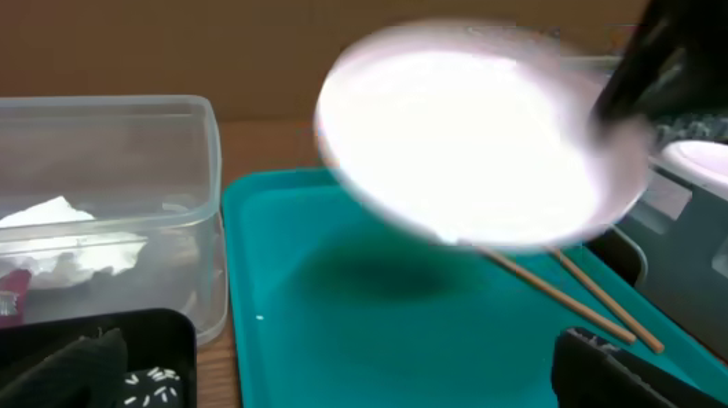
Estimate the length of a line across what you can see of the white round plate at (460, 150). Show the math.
Real size ~ 19.2 cm
Edges: (317, 106), (647, 169)
Apparent size = sqrt((647 - 317)**2 + (169 - 106)**2) = 336 px
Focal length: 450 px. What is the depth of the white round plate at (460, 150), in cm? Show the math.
Distance = focal length * real size / apparent size = 450 * 19.2 / 336 = 25.7 cm
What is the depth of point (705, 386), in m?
0.29
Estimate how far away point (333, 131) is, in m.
0.26
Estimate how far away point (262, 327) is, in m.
0.31
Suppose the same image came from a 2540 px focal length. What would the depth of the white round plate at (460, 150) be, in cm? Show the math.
Distance = focal length * real size / apparent size = 2540 * 19.2 / 336 = 145.1 cm
